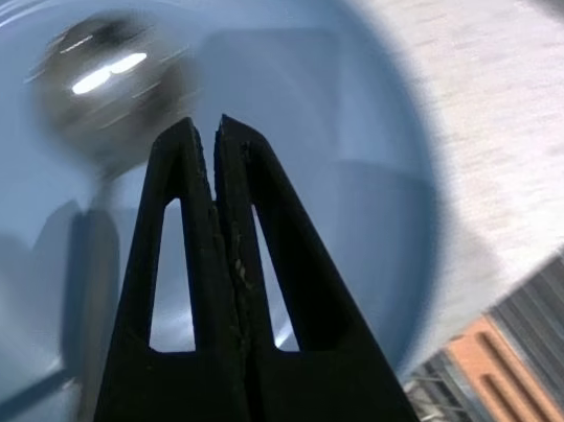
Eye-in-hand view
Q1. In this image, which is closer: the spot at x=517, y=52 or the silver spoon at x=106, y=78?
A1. the silver spoon at x=106, y=78

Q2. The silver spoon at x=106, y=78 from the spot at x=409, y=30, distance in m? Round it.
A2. 0.11 m

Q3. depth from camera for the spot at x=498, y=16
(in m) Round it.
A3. 0.26 m

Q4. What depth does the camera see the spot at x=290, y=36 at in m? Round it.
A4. 0.24 m

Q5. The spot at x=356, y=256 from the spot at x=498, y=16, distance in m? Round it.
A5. 0.11 m

